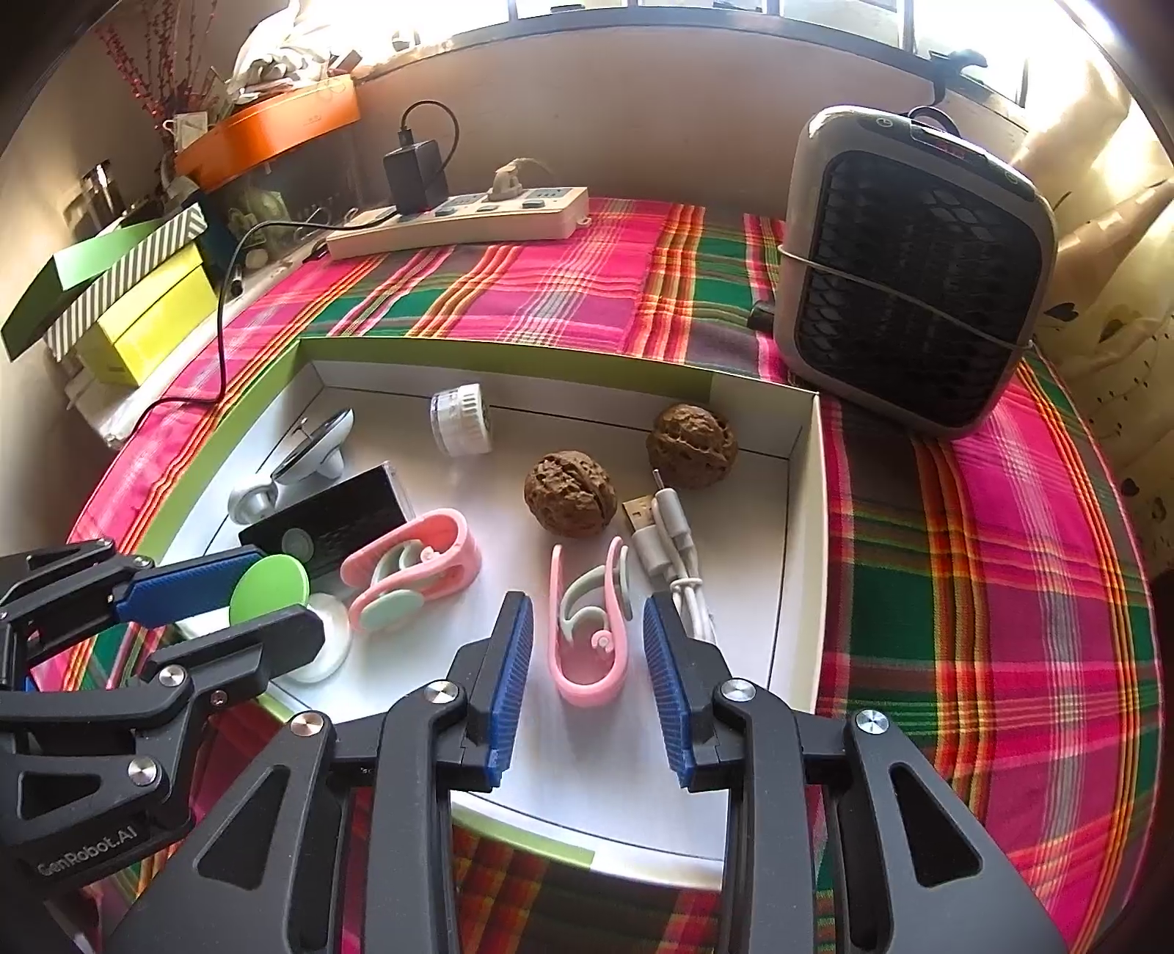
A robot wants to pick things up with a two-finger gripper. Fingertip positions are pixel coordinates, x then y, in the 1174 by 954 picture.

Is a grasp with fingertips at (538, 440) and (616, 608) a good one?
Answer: Yes

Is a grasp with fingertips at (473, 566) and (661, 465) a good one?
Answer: No

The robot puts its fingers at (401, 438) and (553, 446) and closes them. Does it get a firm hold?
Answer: Yes

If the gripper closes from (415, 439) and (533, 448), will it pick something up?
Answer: Yes

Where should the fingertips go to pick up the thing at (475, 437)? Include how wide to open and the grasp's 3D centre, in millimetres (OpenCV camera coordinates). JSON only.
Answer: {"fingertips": [[421, 449], [521, 436]], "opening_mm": 41, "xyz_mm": [-44, -19, 171]}

